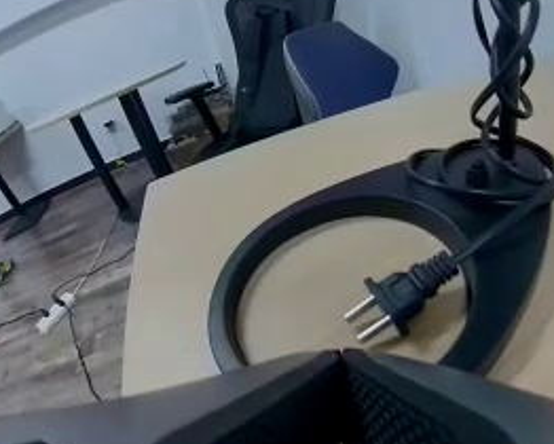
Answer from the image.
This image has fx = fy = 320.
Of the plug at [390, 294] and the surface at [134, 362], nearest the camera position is the plug at [390, 294].
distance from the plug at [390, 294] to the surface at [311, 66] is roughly 2.5 feet
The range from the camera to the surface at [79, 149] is 8.9 feet.
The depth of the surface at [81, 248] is 6.3 feet.
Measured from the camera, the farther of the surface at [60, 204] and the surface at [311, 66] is the surface at [60, 204].
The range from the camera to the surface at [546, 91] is 0.9 feet.
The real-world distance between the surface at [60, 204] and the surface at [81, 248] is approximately 3.4 feet.
